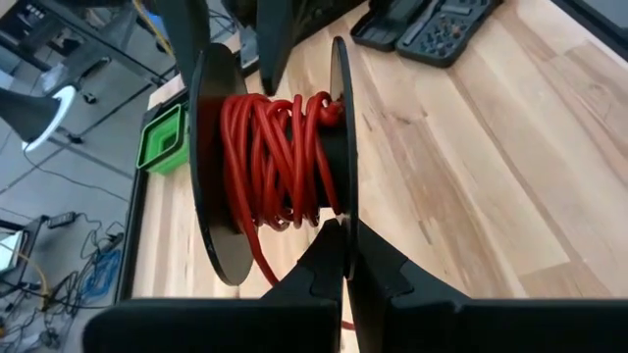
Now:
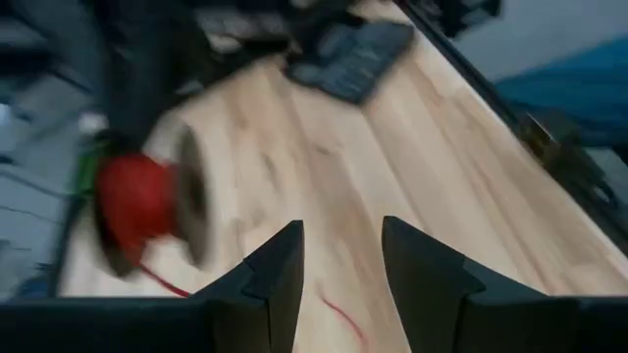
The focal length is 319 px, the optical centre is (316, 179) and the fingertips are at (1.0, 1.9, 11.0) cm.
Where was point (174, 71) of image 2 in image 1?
[293, 17]
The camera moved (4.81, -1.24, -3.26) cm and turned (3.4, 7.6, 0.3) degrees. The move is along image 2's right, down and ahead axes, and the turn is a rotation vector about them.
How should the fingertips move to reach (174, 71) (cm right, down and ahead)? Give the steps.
In image 1: (293, 17)
Lens distortion: small
Corrected for the turn = (293, 17) rotated by (-3.4, -7.6, -0.3) degrees = (250, 38)
Parallax in x = 250 − 174 = 76 px
Pixels from centre = 250 − 316 = -66 px
Depth = (focal length × move right − pixels from centre × move ahead) ÷ parallax = (319 × 4.81 − (-66) × (-3.26)) ÷ 76 = (1534.39 − 215.16) ÷ 76 = 1319.23 ÷ 76 = 17.4 cm
Right of the camera = (x − centre x) × depth ÷ focal length = (174 − 316) × 17.4 ÷ 319 = -7.7 cm
Down from the camera = (y − centre y) × depth ÷ focal length = (71 − 179) × 17.4 ÷ 319 = -5.9 cm
Offset = (right, down, depth) − fingertips = (-7.7, -5.9, 17.4) − (1.0, 1.9, 11.0) = (-8.7, -7.8, 6.4) cm
Is that point where the fingertips would close? no
